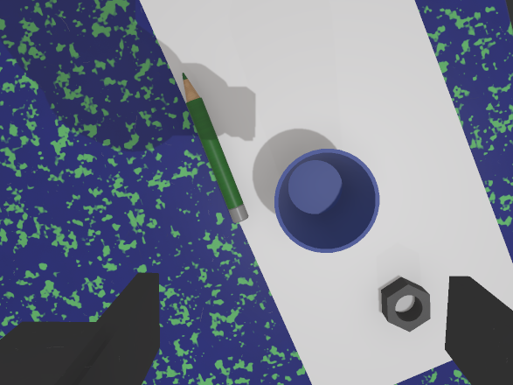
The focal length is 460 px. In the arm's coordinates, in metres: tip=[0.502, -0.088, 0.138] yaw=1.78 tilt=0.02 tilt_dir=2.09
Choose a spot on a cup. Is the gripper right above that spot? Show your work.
Cup: at (327, 200)
Spot straight below the gripper: (276, 193)
Offset right in the picture: about 0.048 m
Offset up in the picture: about -0.018 m
Picture right, in the arm's axes = (cos(yaw), sin(yaw)) = (cos(1.78), sin(1.78)) = (-0.208, 0.978)
Picture up, in the arm's axes = (-sin(yaw), cos(yaw)) = (-0.978, -0.208)
Move = offset right * picture right + offset up * picture up = 0.048 * (-0.208, 0.978) + (-0.018) * (-0.978, -0.208) = (0.008, 0.051) m
Goal = tip + move = (0.502, -0.088) + (0.008, 0.051) = (0.510, -0.037) m
Length of the move = sqrt(0.008^2 + 0.051^2) = 0.052 m
Lined up (within 0.02 m)? 0.052 >= 0.02, so no
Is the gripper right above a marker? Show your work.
Marker: at (214, 153)
Spot straight below the gripper: (276, 193)
Offset right in the picture: about -0.052 m
Offset up in the picture: about 0.024 m
Picture right, in the arm's axes = (cos(yaw), sin(yaw)) = (cos(1.78), sin(1.78)) = (-0.208, 0.978)
Picture up, in the arm's axes = (-sin(yaw), cos(yaw)) = (-0.978, -0.208)
Move = offset right * picture right + offset up * picture up = -0.052 * (-0.208, 0.978) + 0.024 * (-0.978, -0.208) = (-0.013, -0.056) m
Goal = tip + move = (0.502, -0.088) + (-0.013, -0.056) = (0.489, -0.144) m
Length of the move = sqrt((-0.013)^2 + (-0.056)^2) = 0.057 m
Lined up (within 0.02 m)? 0.057 >= 0.02, so no
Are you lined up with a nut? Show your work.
Nut: at (412, 313)
Spot straight below the gripper: (276, 193)
Offset right in the picture: about 0.129 m
Offset up in the picture: about -0.120 m
Picture right, in the arm's axes = (cos(yaw), sin(yaw)) = (cos(1.78), sin(1.78)) = (-0.208, 0.978)
Picture up, in the arm's axes = (-sin(yaw), cos(yaw)) = (-0.978, -0.208)
Move = offset right * picture right + offset up * picture up = 0.129 * (-0.208, 0.978) + (-0.120) * (-0.978, -0.208) = (0.091, 0.151) m
Goal = tip + move = (0.502, -0.088) + (0.091, 0.151) = (0.593, 0.063) m
Length of the move = sqrt(0.091^2 + 0.151^2) = 0.176 m
Lined up (within 0.02 m)? 0.176 >= 0.02, so no
